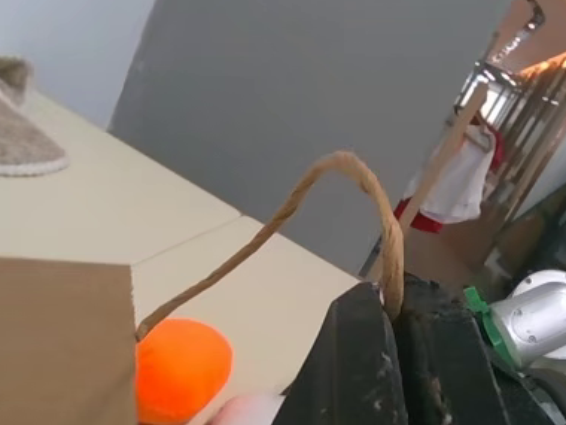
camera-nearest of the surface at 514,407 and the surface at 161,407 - The surface at 514,407
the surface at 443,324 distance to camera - 7.3 cm
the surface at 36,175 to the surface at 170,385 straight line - 31.7 cm
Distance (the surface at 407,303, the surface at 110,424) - 7.3 cm
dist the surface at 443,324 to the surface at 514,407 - 1.4 cm
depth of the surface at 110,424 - 12.2 cm
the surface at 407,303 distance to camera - 8.1 cm
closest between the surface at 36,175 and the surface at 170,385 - The surface at 170,385
